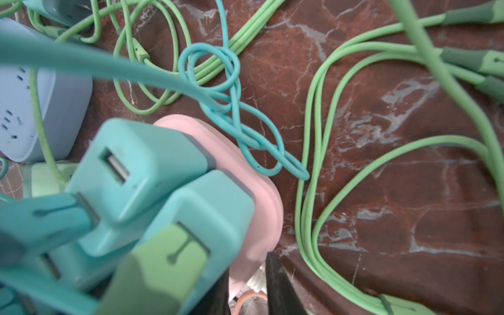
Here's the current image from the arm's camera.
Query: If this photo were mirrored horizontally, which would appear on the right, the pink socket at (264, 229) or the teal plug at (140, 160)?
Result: The teal plug
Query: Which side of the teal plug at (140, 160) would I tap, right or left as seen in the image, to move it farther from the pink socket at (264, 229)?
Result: Right
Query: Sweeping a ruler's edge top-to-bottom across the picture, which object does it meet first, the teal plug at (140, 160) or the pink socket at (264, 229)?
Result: The teal plug
